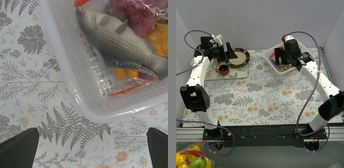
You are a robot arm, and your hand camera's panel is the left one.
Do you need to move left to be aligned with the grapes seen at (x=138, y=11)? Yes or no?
no
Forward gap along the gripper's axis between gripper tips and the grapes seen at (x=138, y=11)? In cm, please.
23.3 cm
